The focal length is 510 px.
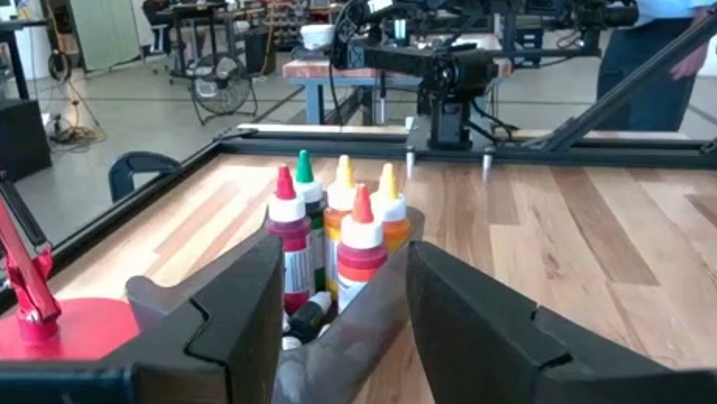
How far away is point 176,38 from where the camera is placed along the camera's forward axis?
4288mm

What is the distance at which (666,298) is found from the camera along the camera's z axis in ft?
1.40

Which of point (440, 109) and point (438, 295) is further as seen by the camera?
point (440, 109)

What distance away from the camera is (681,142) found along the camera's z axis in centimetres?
80.0

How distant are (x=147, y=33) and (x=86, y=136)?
142.4 cm

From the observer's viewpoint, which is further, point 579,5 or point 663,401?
point 579,5

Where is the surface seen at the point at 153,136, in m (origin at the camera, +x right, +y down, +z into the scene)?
(-1.503, -0.478, 3.543)

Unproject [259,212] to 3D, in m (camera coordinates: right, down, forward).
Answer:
(-0.116, 0.012, 0.581)

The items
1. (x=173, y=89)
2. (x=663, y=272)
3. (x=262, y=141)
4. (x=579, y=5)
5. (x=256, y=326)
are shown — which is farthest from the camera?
(x=173, y=89)

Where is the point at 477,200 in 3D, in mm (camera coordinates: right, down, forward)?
(139, -3, 615)

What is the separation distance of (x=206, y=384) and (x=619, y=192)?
65.9 cm

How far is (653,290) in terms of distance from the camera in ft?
1.43

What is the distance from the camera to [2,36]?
3.24 meters

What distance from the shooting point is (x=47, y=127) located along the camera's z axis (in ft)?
12.28

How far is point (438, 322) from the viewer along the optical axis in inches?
3.59

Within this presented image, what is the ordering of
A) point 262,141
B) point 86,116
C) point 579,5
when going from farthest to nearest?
point 86,116
point 262,141
point 579,5

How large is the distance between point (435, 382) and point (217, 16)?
4723 millimetres

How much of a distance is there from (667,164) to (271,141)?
575 mm

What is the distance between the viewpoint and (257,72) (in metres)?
4.59

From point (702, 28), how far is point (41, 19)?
4.26 m

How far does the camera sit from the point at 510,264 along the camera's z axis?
474 millimetres

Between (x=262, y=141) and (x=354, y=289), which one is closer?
(x=354, y=289)

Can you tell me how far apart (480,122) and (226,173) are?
0.41 m
